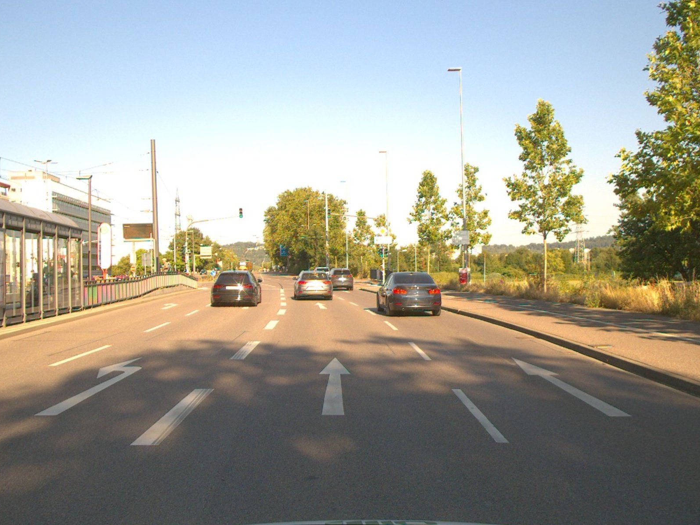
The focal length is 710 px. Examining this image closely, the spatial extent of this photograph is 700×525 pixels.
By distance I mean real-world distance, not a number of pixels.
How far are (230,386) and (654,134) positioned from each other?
42.4ft

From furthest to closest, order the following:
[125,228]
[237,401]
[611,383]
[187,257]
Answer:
1. [187,257]
2. [125,228]
3. [611,383]
4. [237,401]

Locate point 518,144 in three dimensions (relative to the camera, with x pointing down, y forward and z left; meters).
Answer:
(-4.92, 30.90, -7.36)

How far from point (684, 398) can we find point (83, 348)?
10.6 meters

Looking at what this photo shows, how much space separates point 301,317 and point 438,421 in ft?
50.9

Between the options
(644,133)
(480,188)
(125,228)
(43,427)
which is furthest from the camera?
(480,188)

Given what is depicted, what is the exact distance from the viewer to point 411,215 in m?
56.4

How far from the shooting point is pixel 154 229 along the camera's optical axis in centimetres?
3968

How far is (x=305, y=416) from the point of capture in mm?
7548

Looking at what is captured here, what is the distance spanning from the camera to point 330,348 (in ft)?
45.5

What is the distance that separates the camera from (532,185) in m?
31.9

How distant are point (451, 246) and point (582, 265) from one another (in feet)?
32.8

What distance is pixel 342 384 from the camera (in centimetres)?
959

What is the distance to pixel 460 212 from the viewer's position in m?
44.7

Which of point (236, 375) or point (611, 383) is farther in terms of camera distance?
point (236, 375)

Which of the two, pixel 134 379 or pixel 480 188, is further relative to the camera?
pixel 480 188

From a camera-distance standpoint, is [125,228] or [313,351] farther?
[125,228]

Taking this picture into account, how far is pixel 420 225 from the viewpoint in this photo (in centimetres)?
5634

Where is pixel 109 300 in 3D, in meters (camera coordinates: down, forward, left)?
(1.42, 27.77, 9.47)

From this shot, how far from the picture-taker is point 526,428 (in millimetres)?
7042

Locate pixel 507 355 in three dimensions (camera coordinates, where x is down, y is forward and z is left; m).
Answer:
(1.58, 12.68, -2.82)

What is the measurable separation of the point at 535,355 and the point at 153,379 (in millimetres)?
6709

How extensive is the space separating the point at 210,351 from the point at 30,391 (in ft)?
14.9
